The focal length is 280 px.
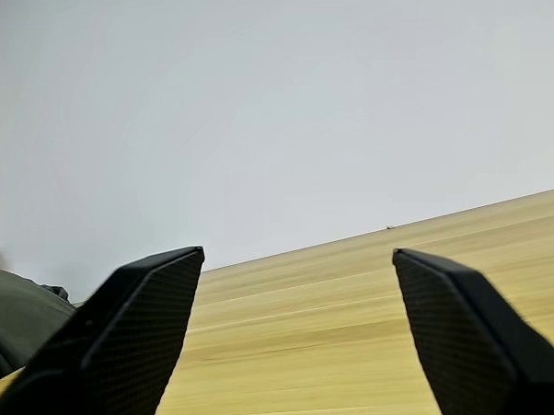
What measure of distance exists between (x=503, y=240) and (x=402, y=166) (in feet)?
1.030

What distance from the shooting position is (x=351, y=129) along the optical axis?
70.9cm

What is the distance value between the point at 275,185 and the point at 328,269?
32.4cm

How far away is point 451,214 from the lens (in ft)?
2.162

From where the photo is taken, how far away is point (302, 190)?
0.761 meters

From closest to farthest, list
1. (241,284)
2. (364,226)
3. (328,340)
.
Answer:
(328,340), (241,284), (364,226)

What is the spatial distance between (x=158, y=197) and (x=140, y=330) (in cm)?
87.0

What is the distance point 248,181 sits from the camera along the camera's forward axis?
0.790 metres

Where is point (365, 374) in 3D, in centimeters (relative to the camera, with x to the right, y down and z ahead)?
(7.8, 14.7, 23.3)

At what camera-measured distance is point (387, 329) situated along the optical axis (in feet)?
0.946

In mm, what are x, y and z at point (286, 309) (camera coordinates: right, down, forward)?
(15, 153, 407)

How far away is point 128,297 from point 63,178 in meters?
1.105

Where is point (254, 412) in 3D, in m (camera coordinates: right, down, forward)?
(-0.019, 0.174, 0.226)

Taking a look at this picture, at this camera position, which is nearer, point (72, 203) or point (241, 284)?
point (241, 284)

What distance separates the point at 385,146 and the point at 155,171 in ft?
2.143

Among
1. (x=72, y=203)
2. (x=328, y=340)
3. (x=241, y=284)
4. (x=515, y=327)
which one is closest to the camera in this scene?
(x=515, y=327)

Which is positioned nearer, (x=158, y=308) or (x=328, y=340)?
(x=158, y=308)

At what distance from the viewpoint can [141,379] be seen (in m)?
0.063

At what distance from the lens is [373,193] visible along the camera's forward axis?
723mm

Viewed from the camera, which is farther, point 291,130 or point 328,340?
point 291,130

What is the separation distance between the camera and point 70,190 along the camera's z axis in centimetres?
94.1

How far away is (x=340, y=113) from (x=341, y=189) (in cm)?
18.8

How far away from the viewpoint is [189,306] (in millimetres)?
88
